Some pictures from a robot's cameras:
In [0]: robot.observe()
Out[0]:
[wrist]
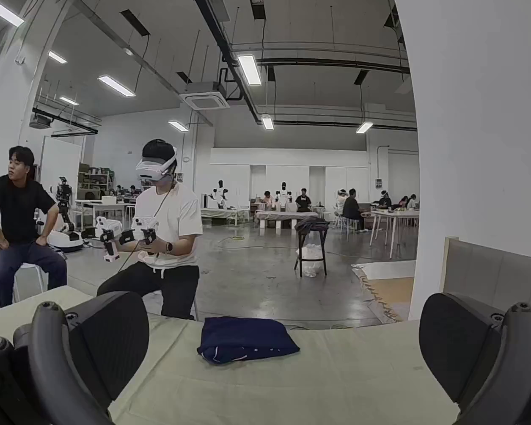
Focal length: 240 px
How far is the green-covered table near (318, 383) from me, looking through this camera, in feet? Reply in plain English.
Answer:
2.0 ft, roughly.
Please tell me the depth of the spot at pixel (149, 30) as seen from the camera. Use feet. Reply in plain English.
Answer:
Depth: 15.6 ft.
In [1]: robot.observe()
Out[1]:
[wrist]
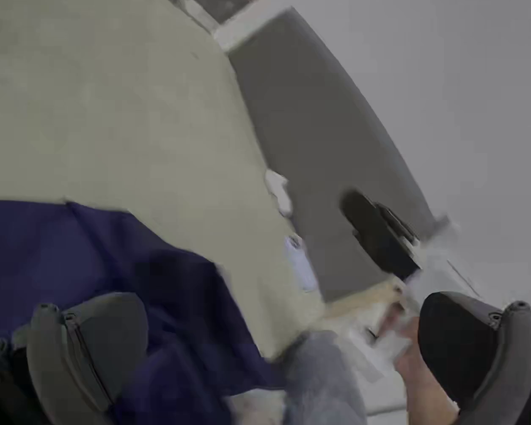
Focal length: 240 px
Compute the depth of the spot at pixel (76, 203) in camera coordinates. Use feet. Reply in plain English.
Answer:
Roughly 0.7 ft from the viewpoint.
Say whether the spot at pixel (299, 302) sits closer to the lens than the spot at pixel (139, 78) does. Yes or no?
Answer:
No.
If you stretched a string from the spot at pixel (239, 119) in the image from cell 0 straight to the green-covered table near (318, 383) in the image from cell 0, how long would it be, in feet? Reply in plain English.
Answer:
roughly 30.6 ft
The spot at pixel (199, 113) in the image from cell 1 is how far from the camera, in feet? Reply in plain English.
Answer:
Roughly 1.8 ft from the viewpoint.
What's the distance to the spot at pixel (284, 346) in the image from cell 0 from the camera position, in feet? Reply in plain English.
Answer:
About 2.6 ft from the camera.
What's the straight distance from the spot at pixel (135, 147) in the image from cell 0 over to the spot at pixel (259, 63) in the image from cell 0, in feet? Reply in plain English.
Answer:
Around 26.0 ft.
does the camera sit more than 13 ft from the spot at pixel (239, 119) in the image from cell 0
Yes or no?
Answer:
Yes.
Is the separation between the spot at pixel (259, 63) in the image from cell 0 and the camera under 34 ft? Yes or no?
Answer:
Yes.
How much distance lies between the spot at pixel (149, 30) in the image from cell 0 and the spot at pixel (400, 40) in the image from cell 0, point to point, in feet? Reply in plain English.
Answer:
Approximately 20.2 ft.
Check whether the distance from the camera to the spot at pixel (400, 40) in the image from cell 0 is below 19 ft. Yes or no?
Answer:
Yes.
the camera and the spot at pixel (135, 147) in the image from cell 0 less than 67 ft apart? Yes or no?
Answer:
Yes.
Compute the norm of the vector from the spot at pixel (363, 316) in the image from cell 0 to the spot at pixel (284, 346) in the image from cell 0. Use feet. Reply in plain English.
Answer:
Around 4.5 ft, point to point.
